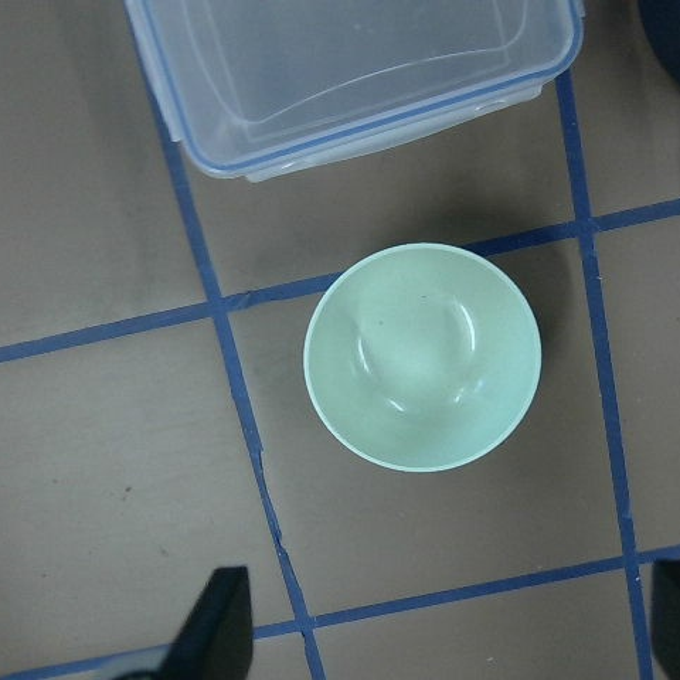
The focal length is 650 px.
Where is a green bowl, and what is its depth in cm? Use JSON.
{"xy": [421, 346], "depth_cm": 42.8}
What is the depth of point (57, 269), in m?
0.417
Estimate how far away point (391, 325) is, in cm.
42.5
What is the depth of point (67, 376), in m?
0.434
